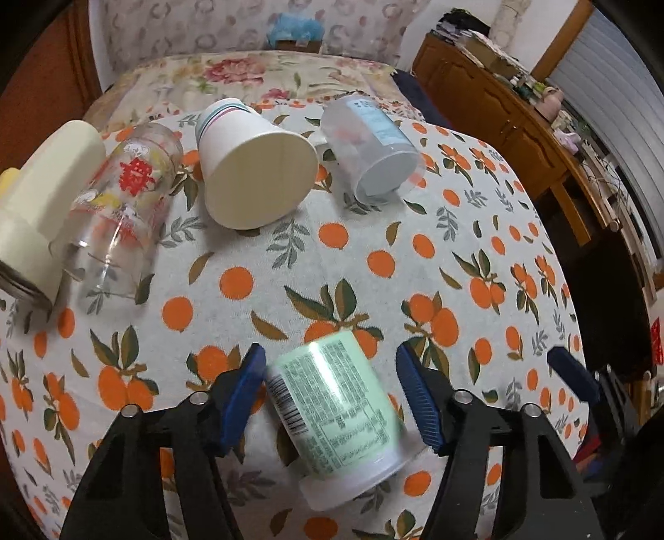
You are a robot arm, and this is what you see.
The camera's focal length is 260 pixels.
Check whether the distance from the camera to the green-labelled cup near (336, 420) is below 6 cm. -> no
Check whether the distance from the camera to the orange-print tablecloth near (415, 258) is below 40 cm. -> yes
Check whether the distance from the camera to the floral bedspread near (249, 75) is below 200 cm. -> yes
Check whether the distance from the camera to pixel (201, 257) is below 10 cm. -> no
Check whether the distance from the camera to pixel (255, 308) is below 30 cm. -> yes
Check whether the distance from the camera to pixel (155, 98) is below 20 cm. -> no
